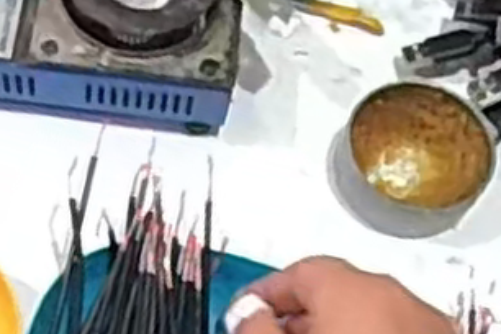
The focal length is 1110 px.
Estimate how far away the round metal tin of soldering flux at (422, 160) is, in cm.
49.5
